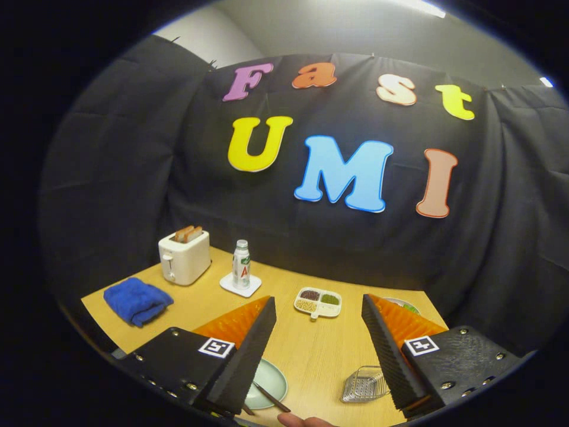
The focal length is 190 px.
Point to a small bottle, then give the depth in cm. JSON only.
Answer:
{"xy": [240, 265], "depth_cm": 61.7}

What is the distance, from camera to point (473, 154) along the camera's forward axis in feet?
1.48

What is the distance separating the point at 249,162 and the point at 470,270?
1071mm

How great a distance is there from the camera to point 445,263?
1.837 ft

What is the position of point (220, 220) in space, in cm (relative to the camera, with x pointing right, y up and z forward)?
(-31.3, -3.5, 90.8)

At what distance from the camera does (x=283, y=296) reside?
61.6cm

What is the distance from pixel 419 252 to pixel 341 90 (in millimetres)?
812

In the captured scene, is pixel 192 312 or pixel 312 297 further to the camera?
pixel 312 297

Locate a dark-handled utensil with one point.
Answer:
[269,397]

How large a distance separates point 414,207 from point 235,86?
1086 millimetres

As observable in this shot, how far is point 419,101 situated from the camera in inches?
20.05

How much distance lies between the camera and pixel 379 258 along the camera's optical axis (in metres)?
0.66

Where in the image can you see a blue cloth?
(136,301)

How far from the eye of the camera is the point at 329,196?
69.6cm

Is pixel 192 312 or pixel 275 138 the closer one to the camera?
pixel 192 312

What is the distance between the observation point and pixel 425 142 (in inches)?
21.01

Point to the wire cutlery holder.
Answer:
(364, 384)

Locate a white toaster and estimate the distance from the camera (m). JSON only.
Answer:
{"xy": [184, 257], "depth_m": 0.577}

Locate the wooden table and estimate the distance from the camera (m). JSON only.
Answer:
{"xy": [305, 350], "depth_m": 0.359}

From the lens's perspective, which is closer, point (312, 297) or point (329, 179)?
point (312, 297)

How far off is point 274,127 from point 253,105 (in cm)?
19.5

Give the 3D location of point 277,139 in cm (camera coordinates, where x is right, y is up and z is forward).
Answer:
(-4.1, 34.5, 74.6)

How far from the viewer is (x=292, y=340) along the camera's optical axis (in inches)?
15.67
